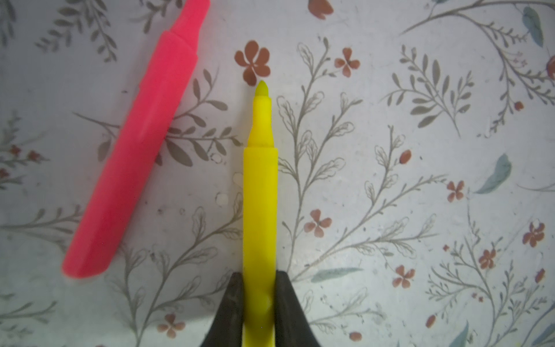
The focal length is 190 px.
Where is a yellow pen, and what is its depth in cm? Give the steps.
Pixel: (259, 301)
Edge pixels: (243, 214), (276, 214)
Apparent span = 276 - 243 = 33 px
Physical span: about 1.4 cm
Depth = focal length * physical span / apparent span = 190 * 1.4 / 33 = 8.1 cm
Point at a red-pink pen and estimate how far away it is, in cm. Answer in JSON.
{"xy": [118, 189], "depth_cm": 7.6}
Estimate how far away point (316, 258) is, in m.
0.103
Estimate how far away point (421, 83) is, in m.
0.100
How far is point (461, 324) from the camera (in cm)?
12.2
